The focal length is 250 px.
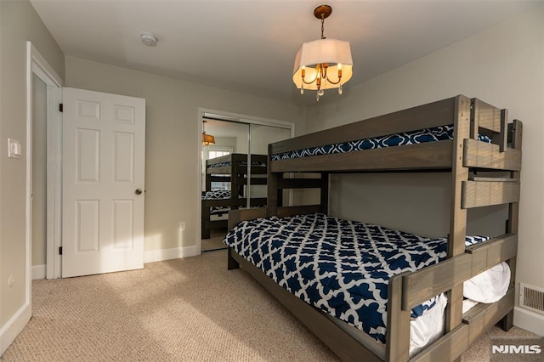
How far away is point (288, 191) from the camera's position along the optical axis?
13.5 ft

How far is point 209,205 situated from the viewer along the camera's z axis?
3428 millimetres

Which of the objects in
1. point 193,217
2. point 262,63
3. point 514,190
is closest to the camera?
point 514,190

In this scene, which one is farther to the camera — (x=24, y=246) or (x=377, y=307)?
(x=24, y=246)

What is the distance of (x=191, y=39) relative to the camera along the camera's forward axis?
86.6 inches

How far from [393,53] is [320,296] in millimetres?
2294

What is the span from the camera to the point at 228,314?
1.87m

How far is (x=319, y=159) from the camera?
2.11 metres

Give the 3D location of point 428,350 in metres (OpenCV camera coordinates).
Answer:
(0.71, 0.76, 1.11)

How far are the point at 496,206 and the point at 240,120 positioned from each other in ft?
9.64

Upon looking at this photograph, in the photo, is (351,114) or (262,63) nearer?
(262,63)

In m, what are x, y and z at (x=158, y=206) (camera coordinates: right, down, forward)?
(-1.38, 0.31, 3.02)

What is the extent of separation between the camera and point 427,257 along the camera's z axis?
1402 millimetres

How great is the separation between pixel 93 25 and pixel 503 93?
329 cm

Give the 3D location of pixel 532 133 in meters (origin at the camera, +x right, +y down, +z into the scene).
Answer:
(1.83, -0.33, 1.74)

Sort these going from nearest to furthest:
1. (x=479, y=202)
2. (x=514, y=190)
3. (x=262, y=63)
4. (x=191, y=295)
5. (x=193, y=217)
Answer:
(x=479, y=202), (x=514, y=190), (x=191, y=295), (x=262, y=63), (x=193, y=217)

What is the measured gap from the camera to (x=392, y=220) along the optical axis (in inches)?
106

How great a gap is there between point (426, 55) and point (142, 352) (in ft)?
10.8

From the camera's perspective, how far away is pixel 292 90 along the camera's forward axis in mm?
3355

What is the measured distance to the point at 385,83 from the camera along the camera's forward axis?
2.79 m

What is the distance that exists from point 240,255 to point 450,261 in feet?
5.81

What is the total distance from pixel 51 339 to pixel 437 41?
12.0 ft

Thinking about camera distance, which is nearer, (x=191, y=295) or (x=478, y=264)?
(x=478, y=264)
